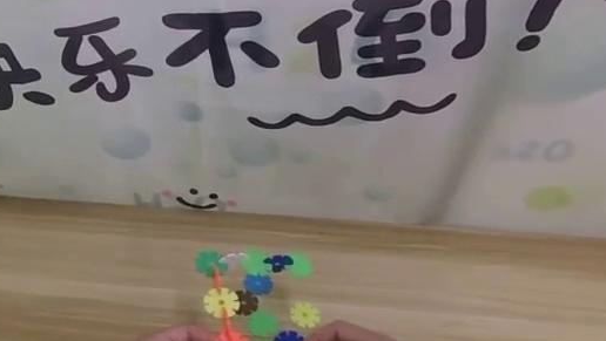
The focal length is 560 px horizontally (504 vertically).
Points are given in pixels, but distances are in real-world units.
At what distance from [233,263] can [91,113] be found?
0.234m

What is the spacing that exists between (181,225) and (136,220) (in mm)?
62

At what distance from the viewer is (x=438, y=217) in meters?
0.778

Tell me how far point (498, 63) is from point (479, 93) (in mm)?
42

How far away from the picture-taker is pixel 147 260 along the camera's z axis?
2.270ft

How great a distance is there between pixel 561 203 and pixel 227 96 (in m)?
0.417

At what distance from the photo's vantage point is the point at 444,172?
2.315 ft

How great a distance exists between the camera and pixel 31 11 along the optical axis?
46.5 cm

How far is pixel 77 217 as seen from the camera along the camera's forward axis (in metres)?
0.735

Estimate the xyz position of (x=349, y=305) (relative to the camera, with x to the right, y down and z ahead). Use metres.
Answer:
(0.045, 0.163, 0.686)

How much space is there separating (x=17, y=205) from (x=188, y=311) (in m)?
0.303

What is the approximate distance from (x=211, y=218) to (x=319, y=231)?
139 mm

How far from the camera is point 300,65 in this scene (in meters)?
0.551

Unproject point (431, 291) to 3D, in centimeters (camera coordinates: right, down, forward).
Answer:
(13.6, 14.7, 71.8)

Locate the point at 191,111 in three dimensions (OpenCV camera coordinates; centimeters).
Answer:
(-11.9, -6.9, 59.9)

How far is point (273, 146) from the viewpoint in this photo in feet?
2.130

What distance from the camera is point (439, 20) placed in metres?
0.517

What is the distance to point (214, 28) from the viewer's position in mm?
511
